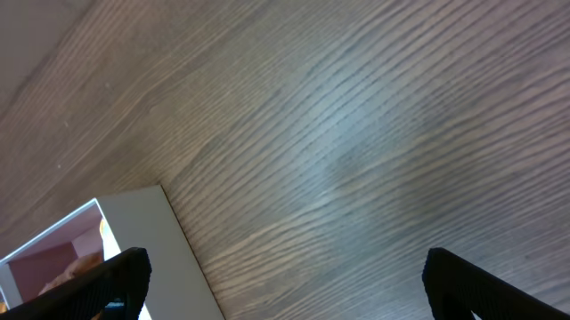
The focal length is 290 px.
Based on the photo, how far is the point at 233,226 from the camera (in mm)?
337

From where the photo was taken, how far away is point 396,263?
284 mm

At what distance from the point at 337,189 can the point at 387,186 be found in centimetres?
5.0

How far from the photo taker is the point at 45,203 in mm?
435

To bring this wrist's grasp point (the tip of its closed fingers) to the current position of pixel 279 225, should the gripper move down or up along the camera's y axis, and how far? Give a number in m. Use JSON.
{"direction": "down", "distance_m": 0.039}

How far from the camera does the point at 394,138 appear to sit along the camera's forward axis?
0.913ft

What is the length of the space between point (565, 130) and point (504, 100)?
5.0cm

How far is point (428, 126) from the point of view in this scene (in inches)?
10.56

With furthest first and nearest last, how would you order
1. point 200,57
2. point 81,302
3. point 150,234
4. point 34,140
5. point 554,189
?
point 34,140 > point 200,57 > point 150,234 > point 554,189 > point 81,302

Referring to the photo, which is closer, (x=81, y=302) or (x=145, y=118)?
(x=81, y=302)

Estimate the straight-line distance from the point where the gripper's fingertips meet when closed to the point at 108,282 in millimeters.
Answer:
50

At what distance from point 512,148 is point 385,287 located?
0.571ft

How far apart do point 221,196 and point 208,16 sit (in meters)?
0.211

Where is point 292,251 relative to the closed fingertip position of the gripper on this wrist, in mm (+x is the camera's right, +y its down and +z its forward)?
(11, 67, 222)

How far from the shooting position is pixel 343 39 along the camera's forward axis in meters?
0.288

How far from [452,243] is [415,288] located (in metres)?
0.057

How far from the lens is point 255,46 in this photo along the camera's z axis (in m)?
0.317

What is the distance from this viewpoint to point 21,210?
1.485 ft

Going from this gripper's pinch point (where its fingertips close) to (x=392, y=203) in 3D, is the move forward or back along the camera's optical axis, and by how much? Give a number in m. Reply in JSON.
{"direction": "forward", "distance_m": 0.187}

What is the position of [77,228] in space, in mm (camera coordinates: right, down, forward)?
(-262, 90, 367)

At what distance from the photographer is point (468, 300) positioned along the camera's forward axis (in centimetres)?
7.2

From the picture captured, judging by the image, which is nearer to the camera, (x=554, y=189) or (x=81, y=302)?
(x=81, y=302)

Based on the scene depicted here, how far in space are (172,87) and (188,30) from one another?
7.0 centimetres

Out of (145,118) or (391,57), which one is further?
(145,118)

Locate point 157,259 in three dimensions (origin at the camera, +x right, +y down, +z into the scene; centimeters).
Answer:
(-13.3, 10.7, 30.6)

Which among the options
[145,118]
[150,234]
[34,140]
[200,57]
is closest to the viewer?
[150,234]

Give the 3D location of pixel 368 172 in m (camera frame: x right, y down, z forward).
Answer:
(0.085, 0.013, 0.287)
